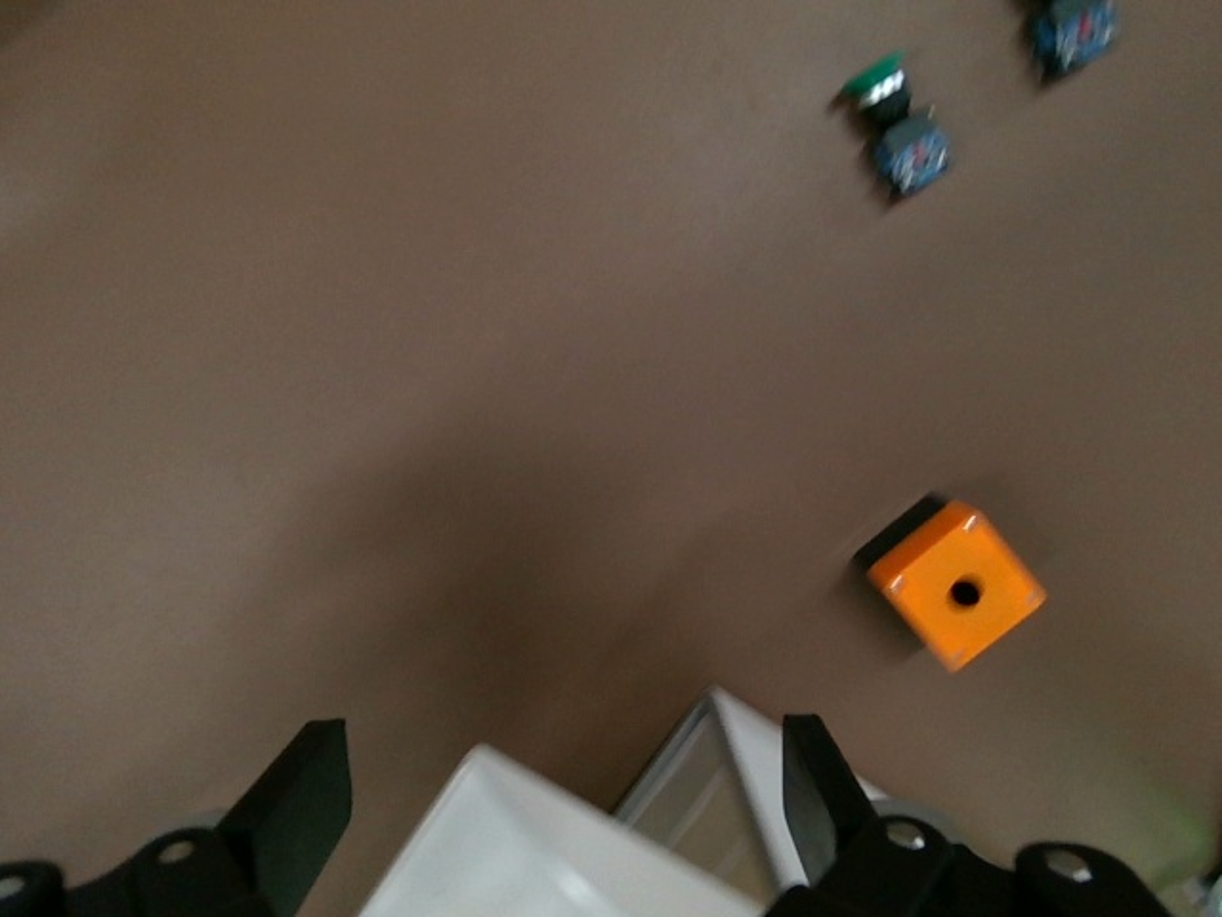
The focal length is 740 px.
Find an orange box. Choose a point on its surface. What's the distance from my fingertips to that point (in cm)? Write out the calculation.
Where the fingertips would meet: pixel (567, 730), depth ≈ 16.4 cm
Orange box: pixel (940, 562), depth ≈ 46.5 cm
Forward = object depth - fingertip depth = 46.5 - 16.4 = 30.1 cm
Right of the fingertips ≈ 21.6 cm
Down from the fingertips ≈ 0.4 cm
Total distance = sqrt(forward^2 + right^2 + down^2) = sqrt(30.1^2 + 21.6^2 + 0.4^2) = 37.1 cm
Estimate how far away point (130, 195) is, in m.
0.48
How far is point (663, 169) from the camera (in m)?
0.48
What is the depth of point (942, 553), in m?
0.46
